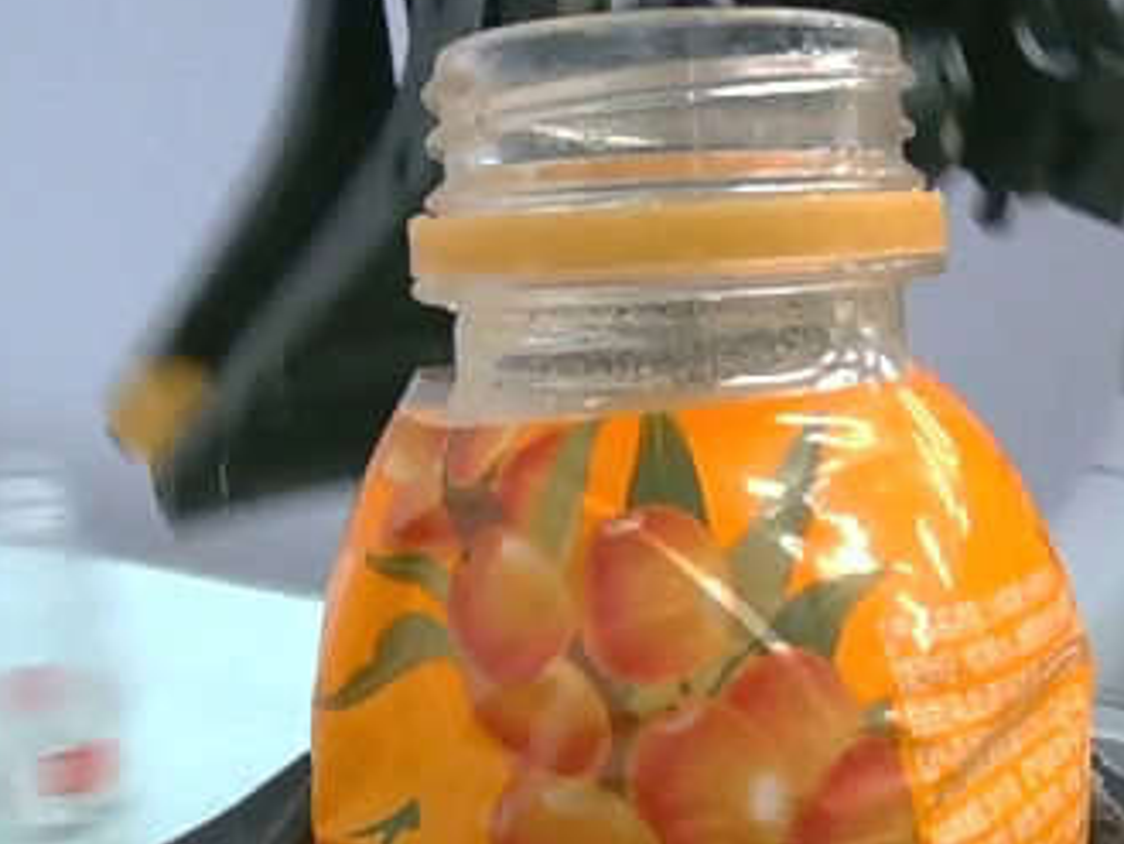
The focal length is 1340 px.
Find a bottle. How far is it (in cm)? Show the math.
Position in the image: (42, 650)
Opposite edges: (44, 463), (44, 835)
Apparent size = 835 - 463 = 372 px
True size ≈ 16.2 cm
Depth = focal length × true size / apparent size = 1340 × 16.2 / 372 = 58.4 cm
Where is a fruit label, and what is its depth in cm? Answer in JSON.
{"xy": [702, 726], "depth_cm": 8.5}
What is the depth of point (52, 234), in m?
0.805
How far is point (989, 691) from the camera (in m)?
0.093
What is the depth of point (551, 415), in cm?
9.4
